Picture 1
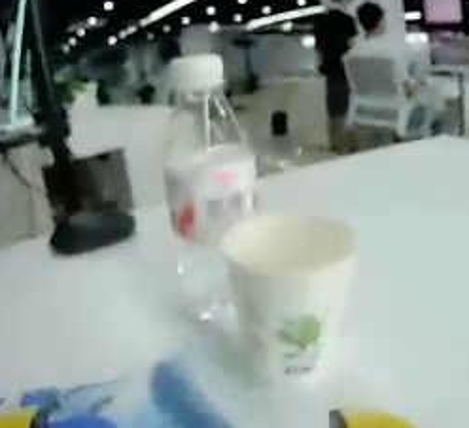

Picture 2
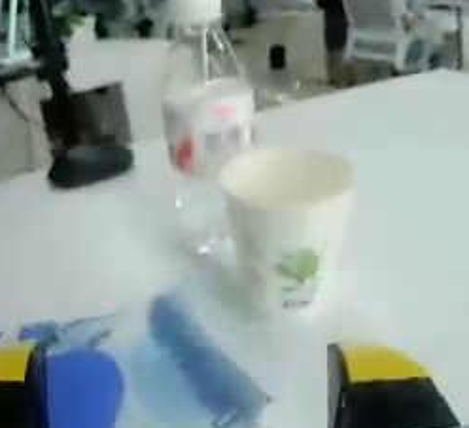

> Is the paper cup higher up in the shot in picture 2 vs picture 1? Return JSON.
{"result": "yes"}
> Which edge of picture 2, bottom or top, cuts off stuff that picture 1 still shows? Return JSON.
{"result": "top"}
